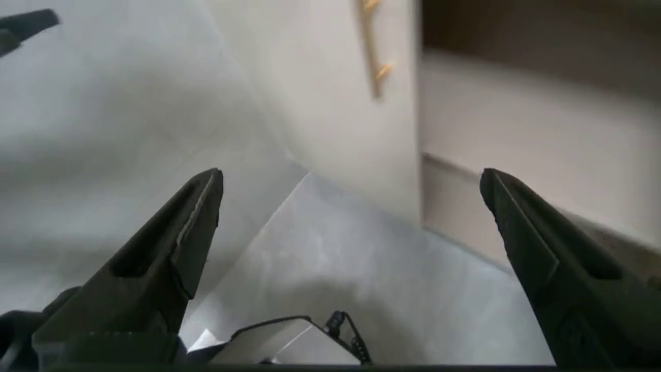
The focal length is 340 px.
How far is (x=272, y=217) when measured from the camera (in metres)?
1.038

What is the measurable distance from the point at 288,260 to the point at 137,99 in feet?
1.906

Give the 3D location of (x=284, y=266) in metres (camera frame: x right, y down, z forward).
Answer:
(-0.128, 0.234, 0.981)

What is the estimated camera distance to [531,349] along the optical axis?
2.445 feet

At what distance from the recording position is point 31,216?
558mm

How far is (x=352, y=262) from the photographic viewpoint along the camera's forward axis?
3.087ft

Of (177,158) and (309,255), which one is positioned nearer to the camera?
(177,158)

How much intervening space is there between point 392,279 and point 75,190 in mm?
728

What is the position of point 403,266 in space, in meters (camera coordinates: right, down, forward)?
(0.201, 0.218, 0.910)

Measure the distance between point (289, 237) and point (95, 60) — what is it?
0.659 metres

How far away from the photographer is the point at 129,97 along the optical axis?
1.939ft

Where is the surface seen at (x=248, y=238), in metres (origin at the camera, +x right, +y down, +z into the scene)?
(-0.236, 0.155, 0.992)

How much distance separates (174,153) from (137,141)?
3.08 inches

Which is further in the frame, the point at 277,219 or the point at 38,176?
the point at 277,219

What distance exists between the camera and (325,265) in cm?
95.5

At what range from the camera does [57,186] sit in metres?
0.567

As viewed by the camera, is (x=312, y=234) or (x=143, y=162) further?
(x=312, y=234)

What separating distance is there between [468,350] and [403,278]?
21.9cm

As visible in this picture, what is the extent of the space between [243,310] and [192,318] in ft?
0.527

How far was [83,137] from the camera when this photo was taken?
0.566 meters

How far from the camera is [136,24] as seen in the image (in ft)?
1.797
